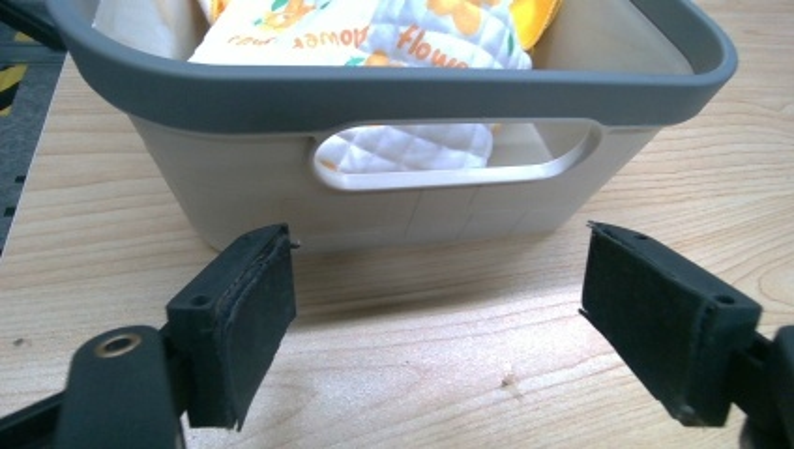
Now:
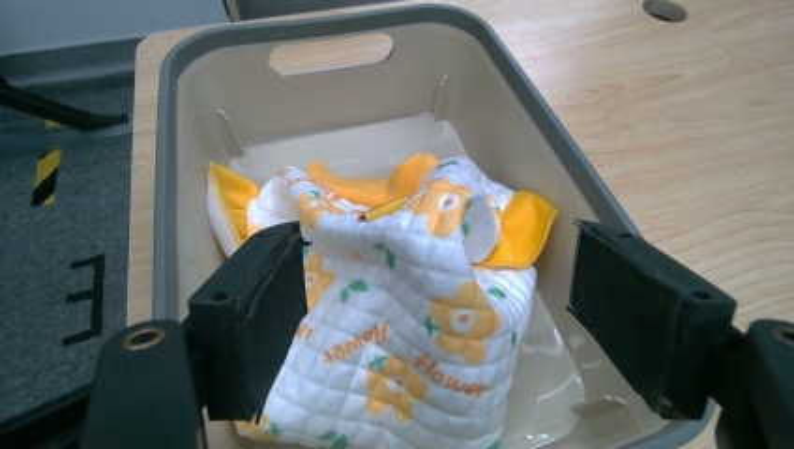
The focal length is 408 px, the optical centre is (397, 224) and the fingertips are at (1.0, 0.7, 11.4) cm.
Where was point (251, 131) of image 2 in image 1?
out of view
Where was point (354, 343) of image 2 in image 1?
[330, 38]
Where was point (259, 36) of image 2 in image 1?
out of view
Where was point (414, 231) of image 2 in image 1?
out of view
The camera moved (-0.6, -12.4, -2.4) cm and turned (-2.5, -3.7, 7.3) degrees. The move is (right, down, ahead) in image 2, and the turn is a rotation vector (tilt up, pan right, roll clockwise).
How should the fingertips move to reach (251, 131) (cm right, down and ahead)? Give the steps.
In image 1: out of view, so can't triangulate
Depth by eye ≈ 29.5 cm
Right of the camera = (x - centre x) * depth / focal length = (251 - 397) * 29.5 / 408 = -10.6 cm
Down from the camera = (y - centre y) * depth / focal length = (131 - 224) * 29.5 / 408 = -6.7 cm
Offset = (right, down, depth) - fingertips = (-10.6, -6.7, 29.5) - (1.0, 0.7, 11.4) = (-11.6, -7.4, 18.1) cm
Between the fingers? no
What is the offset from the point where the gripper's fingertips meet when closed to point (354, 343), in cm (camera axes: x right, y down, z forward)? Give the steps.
In image 1: (330, 38)
Lens distortion: small
With the camera's turn undone = (330, 38) rotated by (2.5, 3.7, -7.3) degrees = (331, 27)
Parallax in y = 27 - 343 = -316 px
Pixels from centre = 27 - 224 = -197 px
Depth = (focal length * move down - pixels from centre * move ahead) / parallax = (408 * (-12.4) - (-197) * (-2.4)) / (-316) = (-5059.2 - 472.8) / (-316) = -5532 / (-316) = 17.5 cm
Right of the camera = (x - centre x) * depth / focal length = (354 - 397) * 17.5 / 408 = -1.8 cm
Down from the camera = (y - centre y) * depth / focal length = (343 - 224) * 17.5 / 408 = 5.1 cm
Offset = (right, down, depth) - fingertips = (-1.8, 5.1, 17.5) - (1.0, 0.7, 11.4) = (-2.8, 4.4, 6.1) cm
Between the fingers? no
